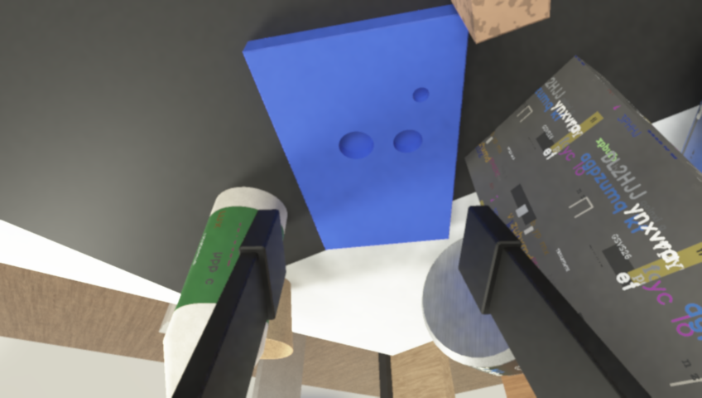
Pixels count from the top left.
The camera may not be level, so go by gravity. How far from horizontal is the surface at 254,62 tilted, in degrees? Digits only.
0
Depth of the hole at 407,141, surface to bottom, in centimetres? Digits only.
0.5
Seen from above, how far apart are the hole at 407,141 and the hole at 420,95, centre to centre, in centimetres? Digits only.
2.5
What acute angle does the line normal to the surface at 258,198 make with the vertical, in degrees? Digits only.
90
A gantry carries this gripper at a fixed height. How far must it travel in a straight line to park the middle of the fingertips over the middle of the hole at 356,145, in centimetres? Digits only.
0.9
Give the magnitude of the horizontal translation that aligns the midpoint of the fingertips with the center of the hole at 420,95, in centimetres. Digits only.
3.0
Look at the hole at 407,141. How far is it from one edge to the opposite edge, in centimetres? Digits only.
1.4
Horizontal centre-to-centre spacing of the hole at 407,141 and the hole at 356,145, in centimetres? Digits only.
2.5
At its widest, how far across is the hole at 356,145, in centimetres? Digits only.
1.7
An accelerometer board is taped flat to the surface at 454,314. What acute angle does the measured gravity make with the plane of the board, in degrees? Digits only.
0
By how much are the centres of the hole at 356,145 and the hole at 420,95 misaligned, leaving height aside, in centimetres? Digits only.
3.9
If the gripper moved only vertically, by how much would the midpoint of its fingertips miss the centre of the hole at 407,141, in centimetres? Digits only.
2.0
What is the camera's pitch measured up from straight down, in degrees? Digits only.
49
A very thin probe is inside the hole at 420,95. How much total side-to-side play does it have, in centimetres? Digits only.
0.7
